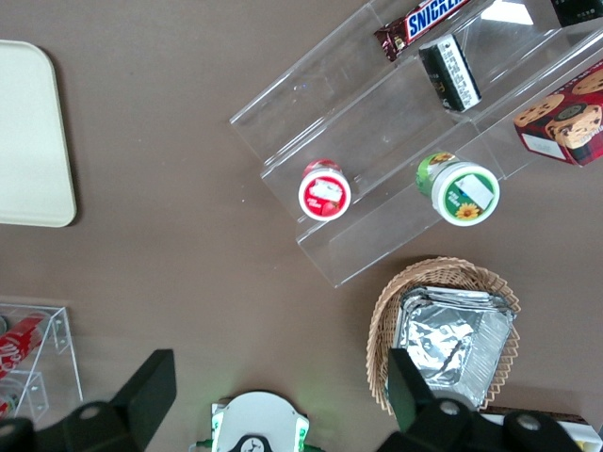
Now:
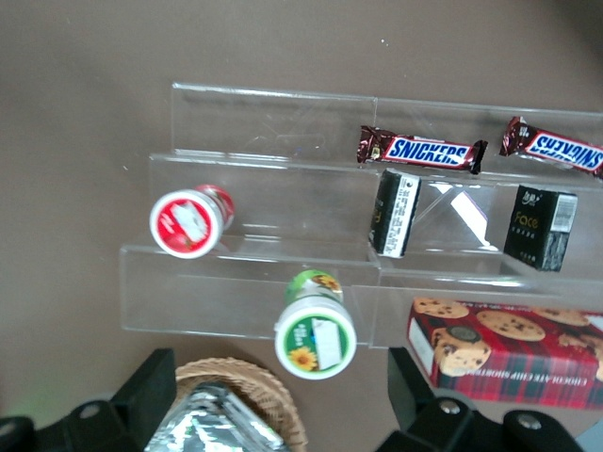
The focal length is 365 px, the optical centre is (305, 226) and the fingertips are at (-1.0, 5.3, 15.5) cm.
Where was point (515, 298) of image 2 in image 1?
[598, 53]
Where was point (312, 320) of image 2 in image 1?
[455, 184]
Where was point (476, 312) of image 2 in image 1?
[570, 90]
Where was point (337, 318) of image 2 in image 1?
[470, 170]
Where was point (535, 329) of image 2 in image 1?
out of view
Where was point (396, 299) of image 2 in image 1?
[499, 133]
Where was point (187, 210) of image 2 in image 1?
[319, 185]
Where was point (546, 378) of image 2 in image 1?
out of view
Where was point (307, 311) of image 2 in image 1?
[447, 181]
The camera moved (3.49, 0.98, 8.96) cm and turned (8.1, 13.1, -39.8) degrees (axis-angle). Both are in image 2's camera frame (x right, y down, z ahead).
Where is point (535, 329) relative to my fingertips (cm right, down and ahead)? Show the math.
In image 1: out of view, so can't triangulate
Depth ~ 28.2 cm
Right of the camera ~ 18.0 cm
Down from the camera ~ 8.0 cm
From the fingertips = (right, down, depth) - fingertips = (18.0, 8.0, 28.2) - (-1.0, 5.3, 15.5) = (19.0, 2.7, 12.7) cm
Between the fingers? no
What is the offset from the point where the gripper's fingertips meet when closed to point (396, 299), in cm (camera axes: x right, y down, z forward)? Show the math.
In image 1: (499, 133)
Lens distortion: small
With the camera's turn undone = (499, 133) rotated by (-8.1, -13.1, 39.8) degrees = (404, 293)
Disparity in x = 404 - 396 = 8 px, too small to triangulate
Depth ~ 33.2 cm
Right of the camera = (x - centre x) * depth / focal length = (396 - 305) * 33.2 / 365 = 8.3 cm
Down from the camera = (y - centre y) * depth / focal length = (299 - 226) * 33.2 / 365 = 6.6 cm
From the fingertips = (right, down, depth) - fingertips = (8.3, 6.6, 33.2) - (-1.0, 5.3, 15.5) = (9.3, 1.3, 17.7) cm
Between the fingers? no
